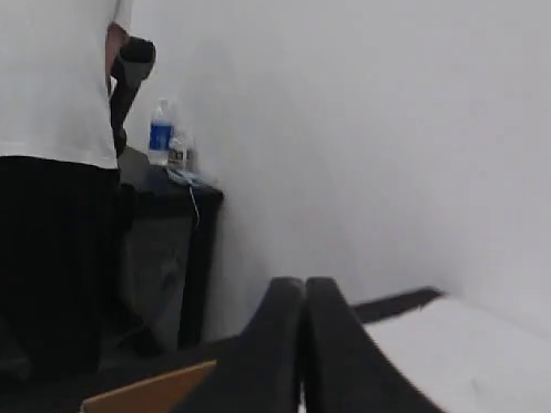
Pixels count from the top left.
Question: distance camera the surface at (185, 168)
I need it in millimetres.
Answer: 1604 millimetres from the camera.

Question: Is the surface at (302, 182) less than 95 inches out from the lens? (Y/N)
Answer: Y.

